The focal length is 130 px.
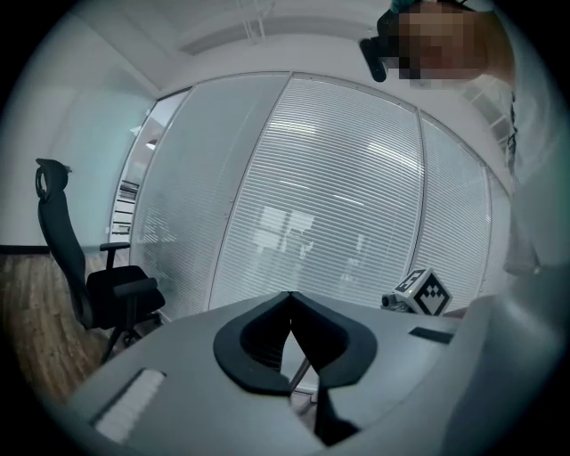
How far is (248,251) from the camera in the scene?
75.2cm

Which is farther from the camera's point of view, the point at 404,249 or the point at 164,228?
the point at 164,228

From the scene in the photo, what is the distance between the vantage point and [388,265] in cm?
64.2

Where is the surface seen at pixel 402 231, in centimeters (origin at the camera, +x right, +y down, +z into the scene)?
(68.2, 2.1, 64.3)

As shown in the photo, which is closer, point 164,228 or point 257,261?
point 257,261

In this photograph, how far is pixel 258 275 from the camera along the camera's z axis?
735 mm

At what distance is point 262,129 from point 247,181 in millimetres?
387

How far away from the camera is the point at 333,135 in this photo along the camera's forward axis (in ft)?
2.365

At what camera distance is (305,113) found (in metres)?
0.751

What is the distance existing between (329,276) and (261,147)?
2.876 feet

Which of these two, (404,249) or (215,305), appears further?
(215,305)

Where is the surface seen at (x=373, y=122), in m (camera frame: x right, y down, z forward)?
(0.610, -0.731, 0.690)

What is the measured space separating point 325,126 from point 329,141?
12.7cm

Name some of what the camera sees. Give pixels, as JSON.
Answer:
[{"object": "black office chair", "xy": [102, 290]}, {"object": "pale sleeve", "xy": [538, 197]}, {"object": "marker cube", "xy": [427, 292]}]

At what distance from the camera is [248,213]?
0.762 meters

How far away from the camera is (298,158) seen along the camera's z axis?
29.15 inches

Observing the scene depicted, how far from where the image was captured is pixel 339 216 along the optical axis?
2.282 feet

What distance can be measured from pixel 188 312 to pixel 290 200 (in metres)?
1.099
